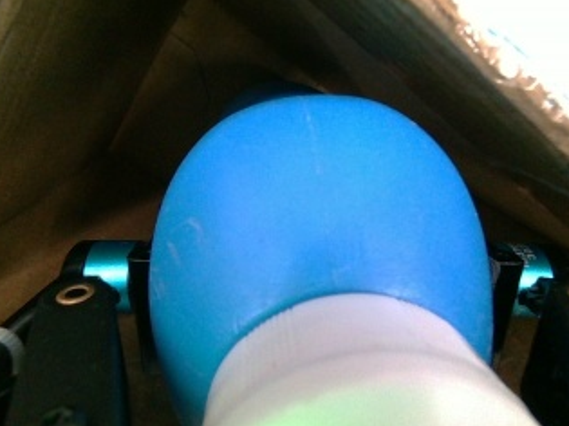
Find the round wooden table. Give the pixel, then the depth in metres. No round wooden table in view, so I can't say.
Please give distance of point (2, 206) from point (42, 76). Measure in metres. Use a full sentence. Between point (2, 206) and point (42, 76), the distance is 0.039 m.
depth of point (324, 268)
Measure in metres. Use a full sentence. Point (324, 268) appears at a camera distance of 0.065 m.
Distance, the blue bulb located at (315, 240) to point (264, 298)? Measure in metres. Use a full sentence. The vector from the blue bulb located at (315, 240) to point (264, 298) has a length of 0.013 m.
